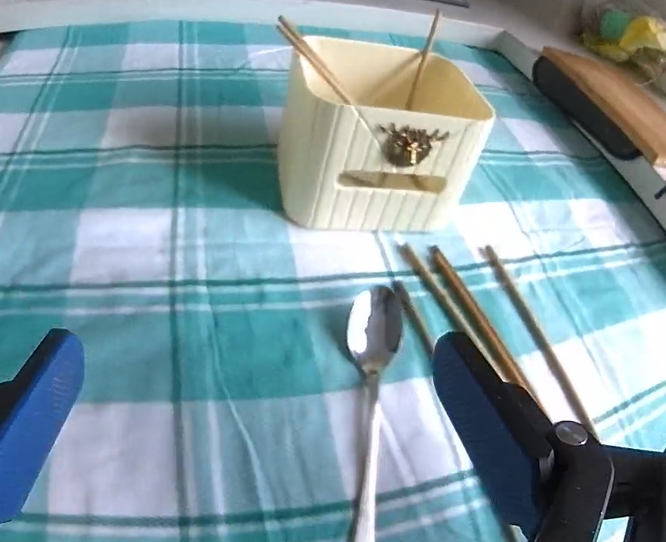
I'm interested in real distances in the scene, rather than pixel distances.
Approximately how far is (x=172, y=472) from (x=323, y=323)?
0.152m

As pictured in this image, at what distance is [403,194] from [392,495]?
237 millimetres

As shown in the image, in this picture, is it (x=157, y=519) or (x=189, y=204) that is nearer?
(x=157, y=519)

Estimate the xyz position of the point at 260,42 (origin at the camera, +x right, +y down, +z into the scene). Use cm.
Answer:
(-10.0, -33.4, 62.3)

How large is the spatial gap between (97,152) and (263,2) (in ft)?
1.308

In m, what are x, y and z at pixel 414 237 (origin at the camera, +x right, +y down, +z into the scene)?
(0.076, -0.030, 0.427)

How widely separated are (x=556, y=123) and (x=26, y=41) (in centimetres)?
83.8

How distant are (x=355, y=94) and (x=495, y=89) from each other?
1.248ft

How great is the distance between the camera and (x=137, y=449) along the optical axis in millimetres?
252

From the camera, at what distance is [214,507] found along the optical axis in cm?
24.3

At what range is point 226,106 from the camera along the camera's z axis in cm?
50.3

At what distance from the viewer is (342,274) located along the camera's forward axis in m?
0.380

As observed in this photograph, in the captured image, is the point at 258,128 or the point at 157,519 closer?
the point at 157,519

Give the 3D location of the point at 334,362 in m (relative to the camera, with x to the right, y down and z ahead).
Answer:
(0.002, 0.064, 0.327)

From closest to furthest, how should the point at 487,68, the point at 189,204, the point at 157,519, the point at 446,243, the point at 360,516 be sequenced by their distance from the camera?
the point at 157,519, the point at 360,516, the point at 189,204, the point at 446,243, the point at 487,68

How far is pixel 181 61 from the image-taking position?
21.71 inches

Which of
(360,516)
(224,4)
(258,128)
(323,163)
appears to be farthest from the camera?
(224,4)

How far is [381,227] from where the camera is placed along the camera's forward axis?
0.416 m

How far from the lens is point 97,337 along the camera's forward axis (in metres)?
0.291

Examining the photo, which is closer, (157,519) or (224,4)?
(157,519)

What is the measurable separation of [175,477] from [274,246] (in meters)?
0.203

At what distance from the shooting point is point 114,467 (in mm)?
240

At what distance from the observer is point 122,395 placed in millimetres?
271
